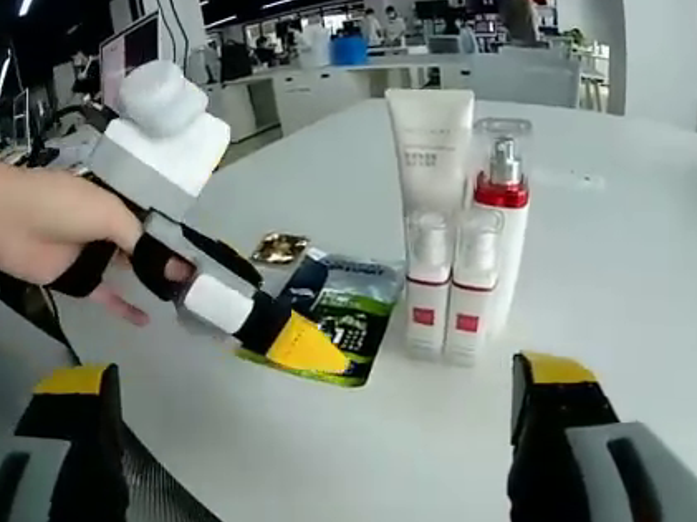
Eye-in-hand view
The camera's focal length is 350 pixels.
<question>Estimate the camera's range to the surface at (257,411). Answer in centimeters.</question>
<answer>23.7 cm.</answer>
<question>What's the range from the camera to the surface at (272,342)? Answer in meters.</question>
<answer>0.178 m.</answer>
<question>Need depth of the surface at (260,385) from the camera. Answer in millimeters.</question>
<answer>258 mm.</answer>
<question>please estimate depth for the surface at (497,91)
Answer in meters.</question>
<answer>1.052 m.</answer>
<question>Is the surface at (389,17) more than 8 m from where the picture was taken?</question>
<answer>No.</answer>
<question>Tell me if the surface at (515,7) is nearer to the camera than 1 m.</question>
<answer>No.</answer>
